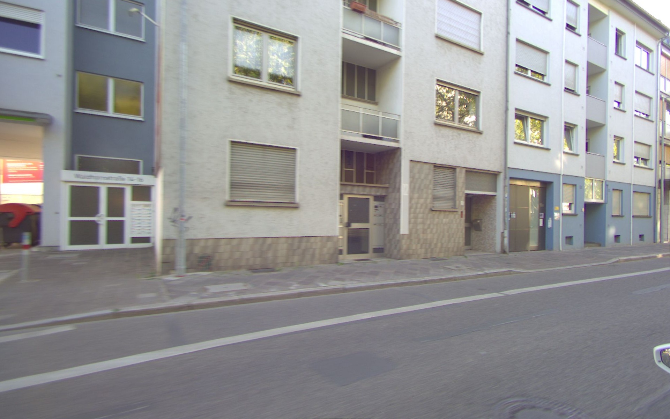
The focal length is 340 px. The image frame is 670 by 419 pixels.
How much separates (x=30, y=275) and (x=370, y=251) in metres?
8.60

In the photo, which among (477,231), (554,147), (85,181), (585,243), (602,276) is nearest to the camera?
(602,276)

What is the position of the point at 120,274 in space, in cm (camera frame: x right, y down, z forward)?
(-465, 129, 736)

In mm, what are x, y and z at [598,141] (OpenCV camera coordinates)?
(13897, -3574, 18269)

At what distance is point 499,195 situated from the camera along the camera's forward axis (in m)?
13.7

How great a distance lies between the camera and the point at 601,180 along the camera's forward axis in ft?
59.6

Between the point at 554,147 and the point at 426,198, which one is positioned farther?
the point at 554,147

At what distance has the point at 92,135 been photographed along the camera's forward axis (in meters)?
12.1

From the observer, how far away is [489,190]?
1364 cm

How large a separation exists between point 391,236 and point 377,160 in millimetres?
2612

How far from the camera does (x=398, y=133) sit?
11.1 m

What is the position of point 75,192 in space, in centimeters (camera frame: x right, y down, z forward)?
(-835, -61, 1094)

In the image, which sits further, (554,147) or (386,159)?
(554,147)

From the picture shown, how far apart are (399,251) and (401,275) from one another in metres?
2.90

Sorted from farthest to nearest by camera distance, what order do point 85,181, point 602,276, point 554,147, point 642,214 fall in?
1. point 642,214
2. point 554,147
3. point 85,181
4. point 602,276

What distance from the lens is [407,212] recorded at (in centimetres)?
1127

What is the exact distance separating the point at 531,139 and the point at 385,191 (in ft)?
28.3

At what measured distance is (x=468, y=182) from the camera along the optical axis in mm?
13105

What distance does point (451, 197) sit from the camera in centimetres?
1242

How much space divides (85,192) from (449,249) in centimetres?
1230

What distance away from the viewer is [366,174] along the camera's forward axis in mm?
12534

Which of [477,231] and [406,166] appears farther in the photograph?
[477,231]

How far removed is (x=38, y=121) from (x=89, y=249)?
3986 mm
